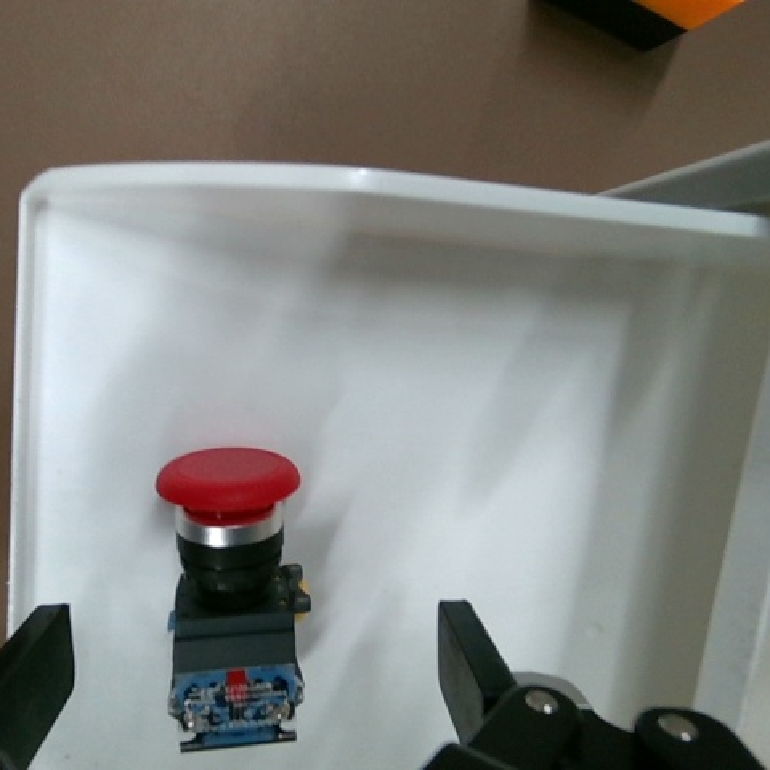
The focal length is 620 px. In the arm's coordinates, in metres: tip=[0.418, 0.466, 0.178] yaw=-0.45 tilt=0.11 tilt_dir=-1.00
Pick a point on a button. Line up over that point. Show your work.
Button: pixel (230, 586)
Where the gripper would land: (254, 612)
Error right in the image ~ -0.006 m
Error up in the image ~ 0.005 m
Image right, in the arm's axes = (cos(yaw), sin(yaw)) = (cos(-0.45), sin(-0.45)) = (0.900, -0.435)
Image up, in the arm's axes = (-sin(yaw), cos(yaw)) = (0.435, 0.900)
Move = error right * image right + error up * image up = -0.006 * (0.900, -0.435) + 0.005 * (0.435, 0.900) = (-0.003, 0.007) m
Target = tip + move = (0.418, 0.466) + (-0.003, 0.007) = (0.415, 0.473) m
Length of the move = sqrt((-0.003)**2 + 0.007**2) = 0.008 m
Already lined up (within 0.02 m)? 0.008 < 0.02, so yes
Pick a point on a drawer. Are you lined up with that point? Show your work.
Drawer: pixel (502, 449)
Where the gripper would land: (254, 612)
Error right in the image ~ 0.081 m
Error up in the image ~ 0.032 m
Image right, in the arm's axes = (cos(yaw), sin(yaw)) = (cos(-0.45), sin(-0.45)) = (0.900, -0.435)
Image up, in the arm's axes = (-sin(yaw), cos(yaw)) = (0.435, 0.900)
Move = error right * image right + error up * image up = 0.081 * (0.900, -0.435) + 0.032 * (0.435, 0.900) = (0.087, -0.006) m
Target = tip + move = (0.418, 0.466) + (0.087, -0.006) = (0.505, 0.460) m
Length of the move = sqrt(0.087**2 + (-0.006)**2) = 0.087 m
Lined up (within 0.02 m)? 0.087 >= 0.02, so no
